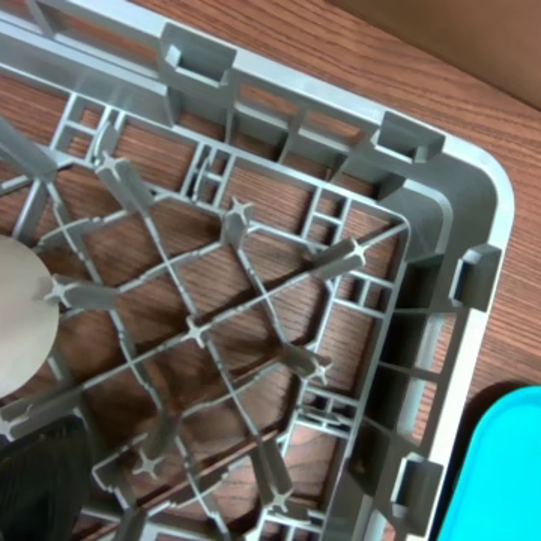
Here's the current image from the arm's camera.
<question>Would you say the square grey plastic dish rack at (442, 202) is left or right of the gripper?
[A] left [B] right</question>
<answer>[B]</answer>
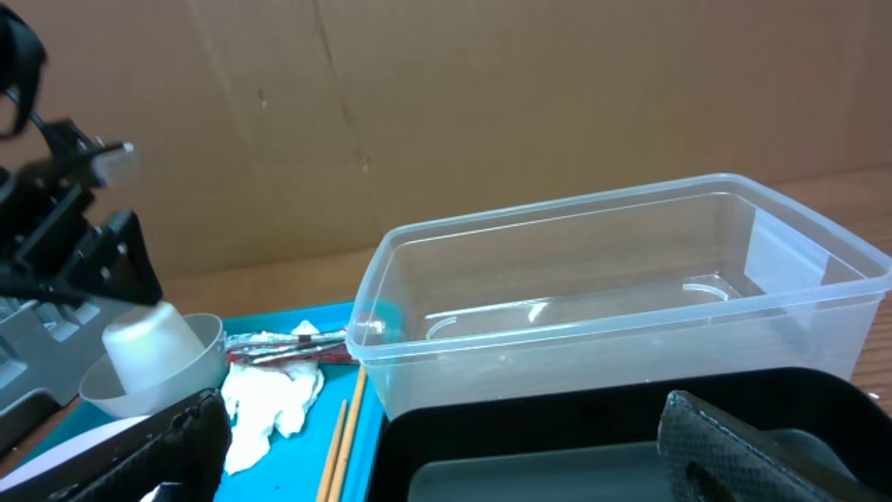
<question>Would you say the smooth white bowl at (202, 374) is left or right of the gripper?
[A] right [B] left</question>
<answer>[B]</answer>
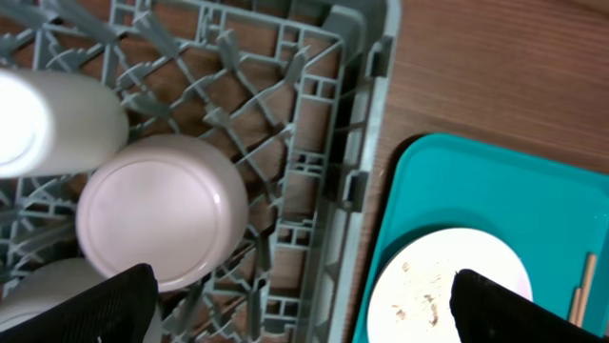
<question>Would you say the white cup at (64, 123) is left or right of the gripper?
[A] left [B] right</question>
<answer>[A]</answer>
